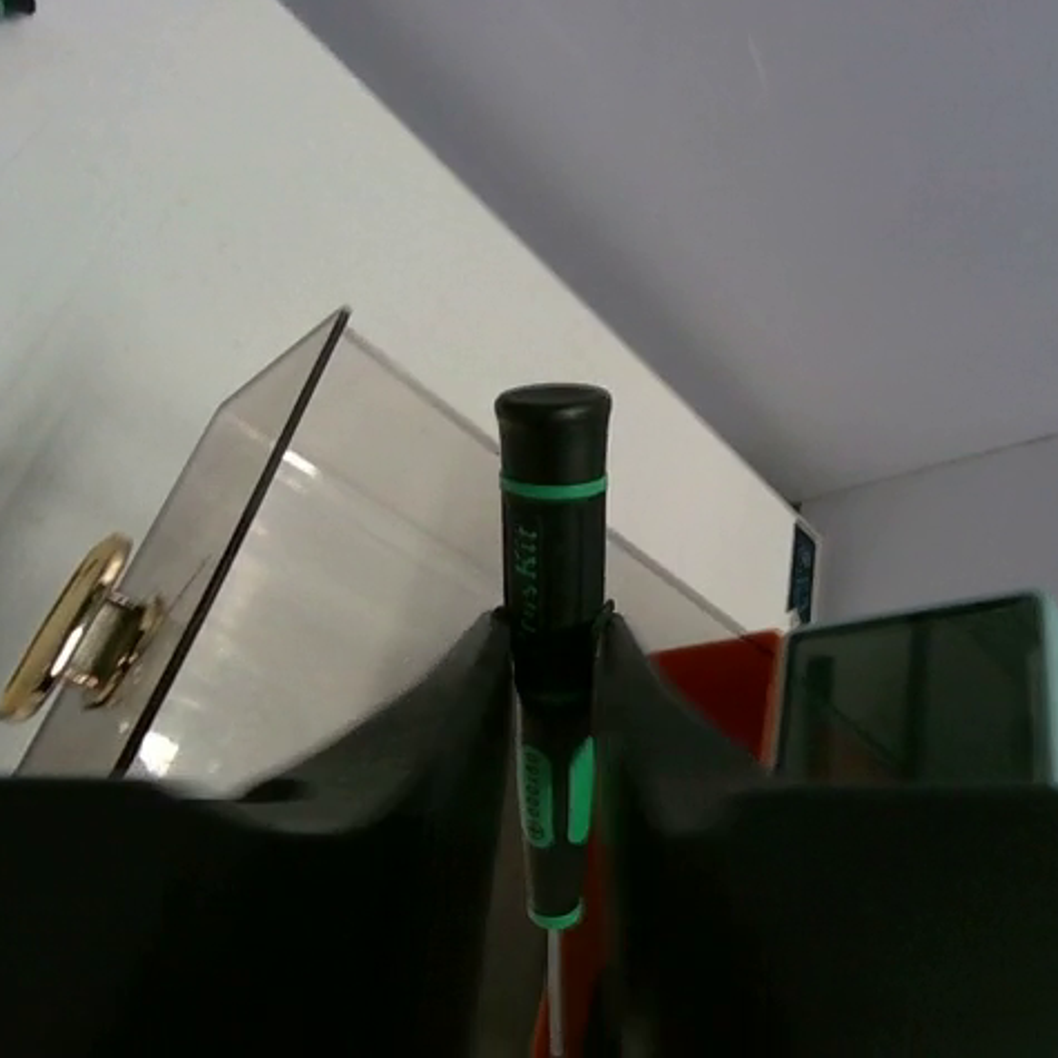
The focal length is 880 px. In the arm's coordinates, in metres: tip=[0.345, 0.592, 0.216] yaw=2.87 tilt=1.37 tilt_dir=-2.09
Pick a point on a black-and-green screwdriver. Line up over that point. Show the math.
Black-and-green screwdriver: at (551, 424)
Spot straight below the gripper: (89, 728)
Gap right in the image ≈ -0.032 m (measured parallel to the ground, though from here the point appears right of the landing spot)
Gap up in the image ≈ 0.018 m
Image right, in the arm's axes = (cos(yaw), sin(yaw)) = (cos(2.87), sin(2.87)) = (-0.963, 0.268)
Image up, in the arm's axes = (-sin(yaw), cos(yaw)) = (-0.268, -0.963)
Move = gap right × image right + gap up × image up = -0.032 × (-0.963, 0.268) + 0.018 × (-0.268, -0.963) = (0.026, -0.026) m
New position = tip + move = (0.345, 0.592) + (0.026, -0.026) = (0.371, 0.566) m
Distance to move = √(0.026² + (-0.026)²) = 0.037 m
Already lined up (within 0.02 m)? 0.037 ≥ 0.02, so no
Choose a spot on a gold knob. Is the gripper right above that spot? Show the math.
Gold knob: at (90, 640)
Spot straight below the gripper: (89, 728)
Gap right in the image ≈ -0.045 m
Gap up in the image ≈ 0.002 m
Image right, in the arm's axes = (cos(yaw), sin(yaw)) = (cos(2.87), sin(2.87)) = (-0.963, 0.268)
Image up, in the arm's axes = (-sin(yaw), cos(yaw)) = (-0.268, -0.963)
Move = gap right × image right + gap up × image up = -0.045 × (-0.963, 0.268) + 0.002 × (-0.268, -0.963) = (0.043, -0.014) m
New position = tip + move = (0.345, 0.592) + (0.043, -0.014) = (0.388, 0.578) m
Distance to move = √(0.043² + (-0.014)²) = 0.045 m
Lined up (within 0.02 m)? 0.045 ≥ 0.02, so no
